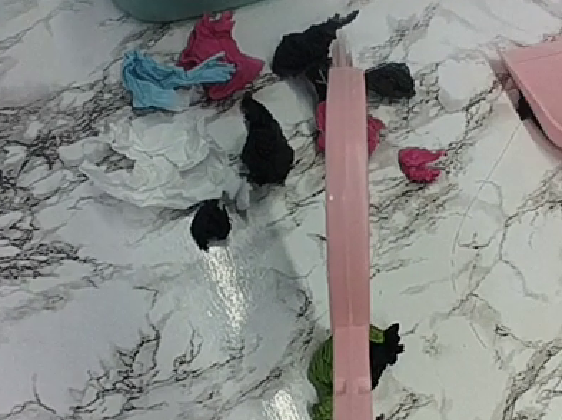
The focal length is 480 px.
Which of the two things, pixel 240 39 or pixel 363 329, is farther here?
pixel 240 39

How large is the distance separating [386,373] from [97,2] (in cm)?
38.6

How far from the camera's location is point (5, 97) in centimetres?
34.3

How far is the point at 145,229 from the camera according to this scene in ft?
1.062

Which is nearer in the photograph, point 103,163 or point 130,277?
point 130,277

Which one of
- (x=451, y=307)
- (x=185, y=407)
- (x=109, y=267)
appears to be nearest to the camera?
(x=185, y=407)

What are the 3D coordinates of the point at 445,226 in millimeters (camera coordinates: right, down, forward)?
(125, 13, 354)

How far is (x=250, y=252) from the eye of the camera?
328 millimetres

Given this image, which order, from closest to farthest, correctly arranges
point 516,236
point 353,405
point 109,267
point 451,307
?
point 353,405 → point 109,267 → point 451,307 → point 516,236

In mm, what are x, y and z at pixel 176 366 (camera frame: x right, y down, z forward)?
(-68, 99, 294)

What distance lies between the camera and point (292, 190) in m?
0.348

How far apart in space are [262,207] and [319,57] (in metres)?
0.131

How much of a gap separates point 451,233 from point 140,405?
0.833 feet

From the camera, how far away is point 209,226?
0.315 meters

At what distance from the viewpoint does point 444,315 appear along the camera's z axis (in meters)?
0.328

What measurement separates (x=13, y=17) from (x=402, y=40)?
1.182 feet

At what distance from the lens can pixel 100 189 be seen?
32.8cm

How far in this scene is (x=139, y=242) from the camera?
12.59 inches

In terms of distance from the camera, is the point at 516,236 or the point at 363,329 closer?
the point at 363,329

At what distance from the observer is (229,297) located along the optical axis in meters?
0.315

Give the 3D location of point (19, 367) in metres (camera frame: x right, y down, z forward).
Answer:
(-0.175, 0.103, 0.278)

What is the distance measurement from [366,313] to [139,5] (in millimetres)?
346

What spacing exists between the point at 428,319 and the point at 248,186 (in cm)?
15.9
